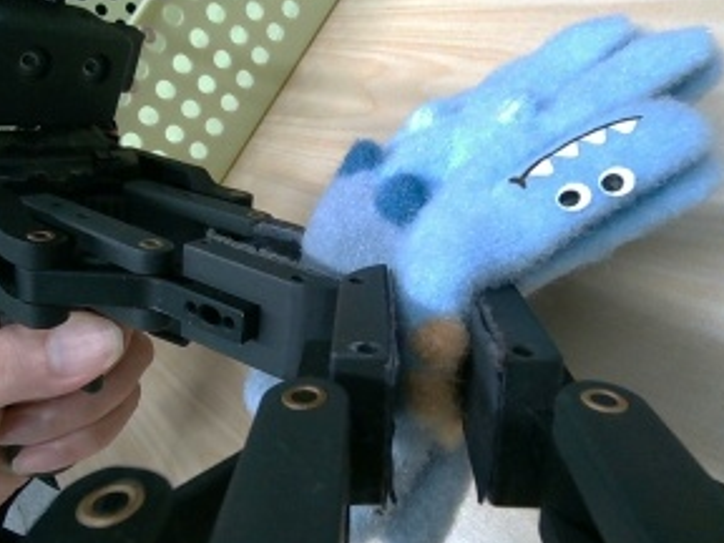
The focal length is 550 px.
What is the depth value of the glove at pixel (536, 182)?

Around 91 millimeters

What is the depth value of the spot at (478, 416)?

Around 81 millimeters

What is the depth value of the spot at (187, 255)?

Around 126 millimeters

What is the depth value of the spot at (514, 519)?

Around 142 millimeters

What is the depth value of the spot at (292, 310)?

Around 117 millimeters

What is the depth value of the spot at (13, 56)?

Around 148 millimeters

